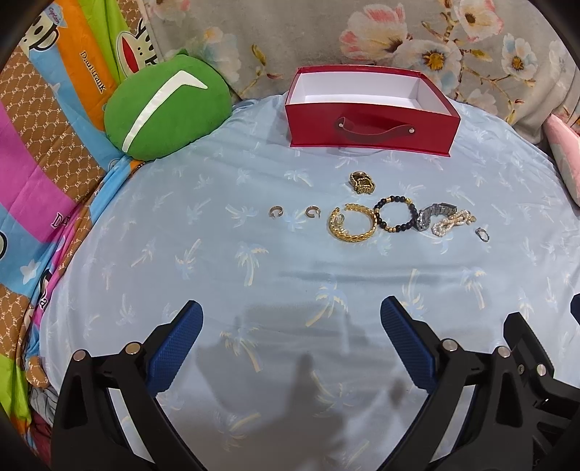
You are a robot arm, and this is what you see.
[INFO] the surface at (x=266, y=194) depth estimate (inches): 12.8
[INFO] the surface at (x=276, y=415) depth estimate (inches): 5.8
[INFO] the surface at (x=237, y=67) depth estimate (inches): 19.1
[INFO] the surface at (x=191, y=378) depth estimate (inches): 6.7
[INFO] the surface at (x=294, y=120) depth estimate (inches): 14.4
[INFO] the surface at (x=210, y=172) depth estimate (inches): 15.4
